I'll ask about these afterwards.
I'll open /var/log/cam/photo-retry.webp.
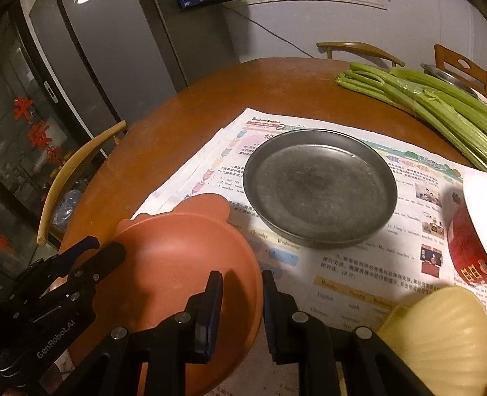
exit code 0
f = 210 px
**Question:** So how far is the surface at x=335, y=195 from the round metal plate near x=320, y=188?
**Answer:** The 3D distance between the surface at x=335, y=195 and the round metal plate near x=320, y=188 comes to 1.5 cm.

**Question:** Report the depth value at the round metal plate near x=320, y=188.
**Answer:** From where the picture was taken, the round metal plate near x=320, y=188 is about 18.8 cm away.

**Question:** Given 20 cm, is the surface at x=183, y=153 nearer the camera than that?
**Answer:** no

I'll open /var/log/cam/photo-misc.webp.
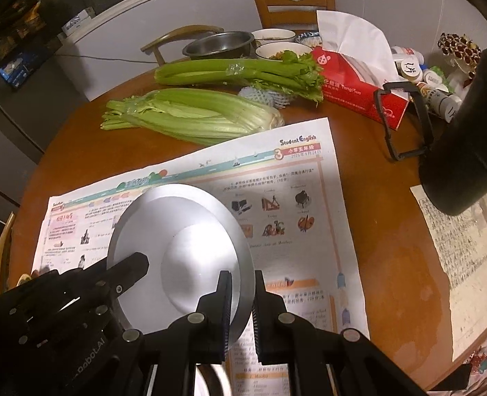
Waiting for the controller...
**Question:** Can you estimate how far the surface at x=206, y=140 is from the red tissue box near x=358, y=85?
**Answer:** The surface at x=206, y=140 lies at a distance from the red tissue box near x=358, y=85 of about 24.5 cm.

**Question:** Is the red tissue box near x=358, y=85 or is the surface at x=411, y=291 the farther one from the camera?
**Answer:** Of the two, the red tissue box near x=358, y=85 and the surface at x=411, y=291, the farther is the red tissue box near x=358, y=85.

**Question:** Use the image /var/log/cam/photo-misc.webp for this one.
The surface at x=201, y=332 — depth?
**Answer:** The scene depth at the surface at x=201, y=332 is 6.9 cm.

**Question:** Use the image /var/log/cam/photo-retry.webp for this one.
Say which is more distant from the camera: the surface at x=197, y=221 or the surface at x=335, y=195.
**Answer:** Looking at the surface at x=197, y=221 and the surface at x=335, y=195, the one further back is the surface at x=335, y=195.

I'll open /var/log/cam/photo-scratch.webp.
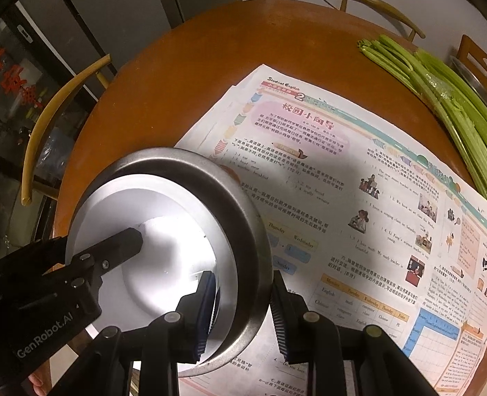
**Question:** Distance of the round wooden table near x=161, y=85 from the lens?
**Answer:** The distance between the lens and the round wooden table near x=161, y=85 is 25.6 cm.

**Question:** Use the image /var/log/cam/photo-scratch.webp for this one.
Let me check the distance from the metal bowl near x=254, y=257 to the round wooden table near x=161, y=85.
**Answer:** Between the metal bowl near x=254, y=257 and the round wooden table near x=161, y=85, the distance is 27.5 cm.

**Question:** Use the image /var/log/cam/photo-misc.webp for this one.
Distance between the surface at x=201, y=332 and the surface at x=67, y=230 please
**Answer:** The estimated distance from the surface at x=67, y=230 to the surface at x=201, y=332 is 36.4 cm.

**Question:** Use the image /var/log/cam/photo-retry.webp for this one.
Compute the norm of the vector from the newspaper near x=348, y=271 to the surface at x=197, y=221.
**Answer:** The 3D distance between the newspaper near x=348, y=271 and the surface at x=197, y=221 comes to 11.3 cm.

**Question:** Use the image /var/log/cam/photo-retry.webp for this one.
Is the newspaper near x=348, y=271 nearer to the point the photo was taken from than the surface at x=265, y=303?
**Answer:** no

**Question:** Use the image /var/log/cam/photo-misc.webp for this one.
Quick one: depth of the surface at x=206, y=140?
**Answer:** The surface at x=206, y=140 is at a depth of 28.6 cm.

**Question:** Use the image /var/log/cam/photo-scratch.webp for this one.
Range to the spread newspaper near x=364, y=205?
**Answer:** The scene depth at the spread newspaper near x=364, y=205 is 17.9 cm.

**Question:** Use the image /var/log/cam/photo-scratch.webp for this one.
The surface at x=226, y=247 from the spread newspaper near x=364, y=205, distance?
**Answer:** The straight-line distance between the surface at x=226, y=247 and the spread newspaper near x=364, y=205 is 15.2 cm.

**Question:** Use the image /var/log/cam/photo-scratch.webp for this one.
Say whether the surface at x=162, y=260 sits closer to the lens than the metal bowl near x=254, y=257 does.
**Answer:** no

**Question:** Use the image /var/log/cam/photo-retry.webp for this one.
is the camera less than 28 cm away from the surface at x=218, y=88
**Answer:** no

